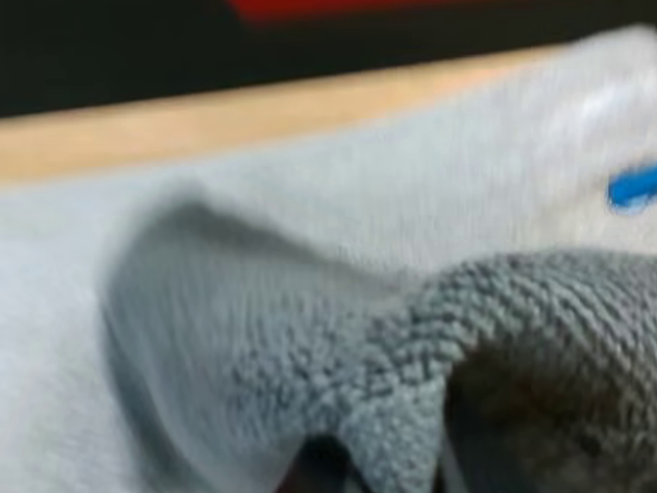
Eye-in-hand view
> If I'm looking through this camera, how far away is the point at (257, 143), in centimetres? Format: JSON
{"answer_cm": 47.5}
> Let me know the depth of the point at (105, 12). Report lengths in centimetres. Format: JSON
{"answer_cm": 63.0}
> What is the distance between the camera and the point at (422, 105), in centimetres? Format: JSON
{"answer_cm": 47.0}
> How far does the point at (58, 207) lie from the point of view of this shot, in centimetres? Format: JSON
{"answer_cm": 47.2}
